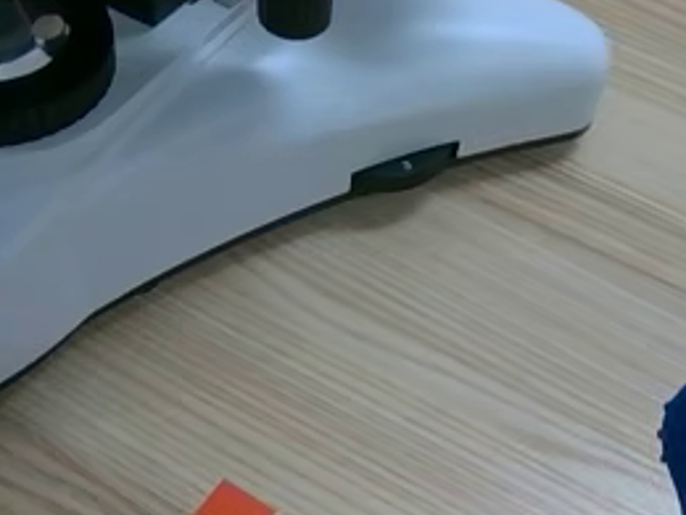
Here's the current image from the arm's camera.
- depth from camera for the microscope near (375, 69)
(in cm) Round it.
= 34
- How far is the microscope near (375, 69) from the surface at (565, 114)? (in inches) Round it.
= 3
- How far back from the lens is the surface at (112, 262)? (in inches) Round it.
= 12
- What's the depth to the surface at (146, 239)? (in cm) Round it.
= 32
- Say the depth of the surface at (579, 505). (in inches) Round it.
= 12
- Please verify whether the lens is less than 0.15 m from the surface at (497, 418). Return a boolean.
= false
